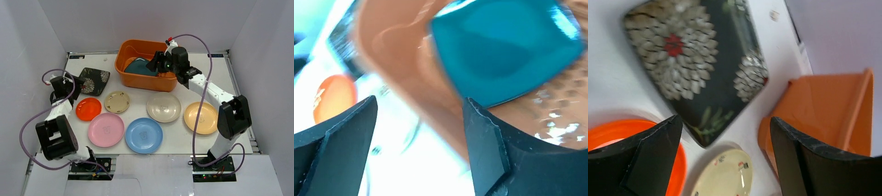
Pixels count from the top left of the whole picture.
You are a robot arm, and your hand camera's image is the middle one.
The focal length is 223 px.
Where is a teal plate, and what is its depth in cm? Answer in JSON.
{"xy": [508, 51], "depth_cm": 30.6}
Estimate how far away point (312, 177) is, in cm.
6.7
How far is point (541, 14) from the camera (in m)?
0.29
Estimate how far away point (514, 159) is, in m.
0.06
